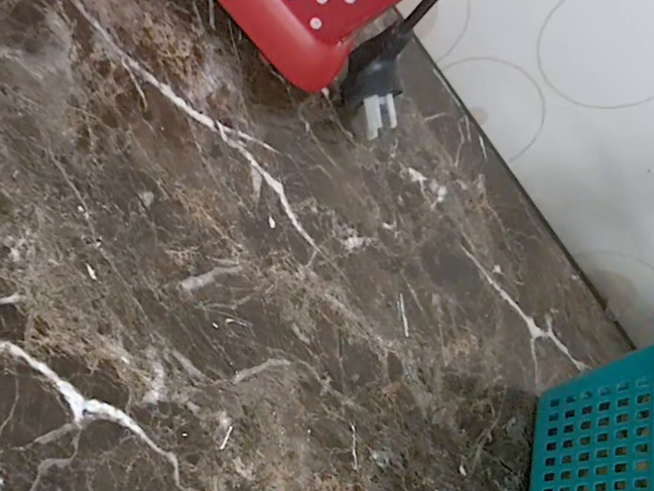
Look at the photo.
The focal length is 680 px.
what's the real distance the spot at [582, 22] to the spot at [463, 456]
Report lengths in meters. 0.312 m.
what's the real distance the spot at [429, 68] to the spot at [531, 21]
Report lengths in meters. 0.083 m.
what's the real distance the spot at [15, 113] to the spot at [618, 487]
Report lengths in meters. 0.407 m.
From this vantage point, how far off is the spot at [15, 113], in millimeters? 288 mm.
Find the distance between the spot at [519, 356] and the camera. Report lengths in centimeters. 55.0 cm.
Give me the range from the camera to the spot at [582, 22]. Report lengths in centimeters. 55.4 cm.
